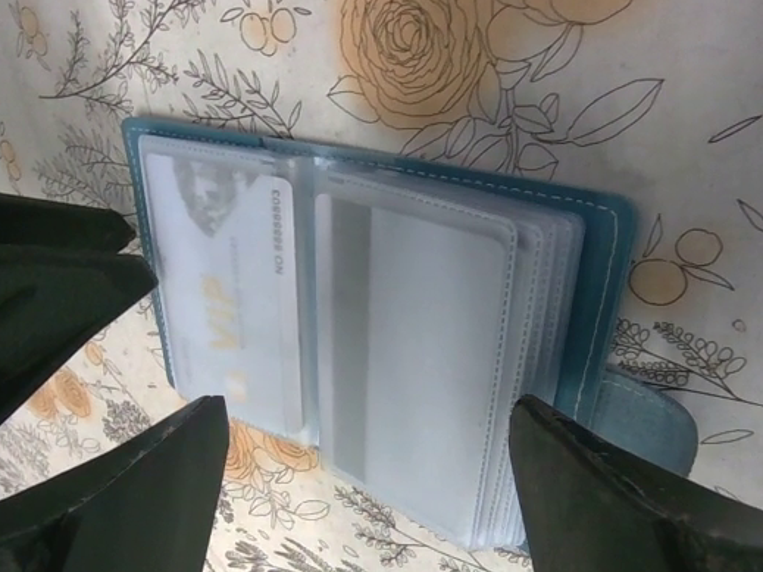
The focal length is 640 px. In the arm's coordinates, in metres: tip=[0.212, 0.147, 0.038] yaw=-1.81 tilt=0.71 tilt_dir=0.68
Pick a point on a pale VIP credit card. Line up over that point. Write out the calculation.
Pale VIP credit card: pixel (218, 205)
Where the gripper would land: (407, 375)
Offset right in the picture ≈ -0.065 m
Offset up in the picture ≈ 0.034 m
Picture right, in the arm's axes = (cos(yaw), sin(yaw)) = (cos(-1.81), sin(-1.81)) = (-0.237, -0.972)
Picture up, in the arm's axes = (-sin(yaw), cos(yaw)) = (0.972, -0.237)
Move = offset right × picture right + offset up × picture up = -0.065 × (-0.237, -0.972) + 0.034 × (0.972, -0.237) = (0.048, 0.055) m
New position = tip + move = (0.212, 0.147) + (0.048, 0.055) = (0.260, 0.202) m
Distance to move = √(0.048² + 0.055²) = 0.073 m
Lined up to begin with (within 0.02 m)? 0.073 ≥ 0.02, so no
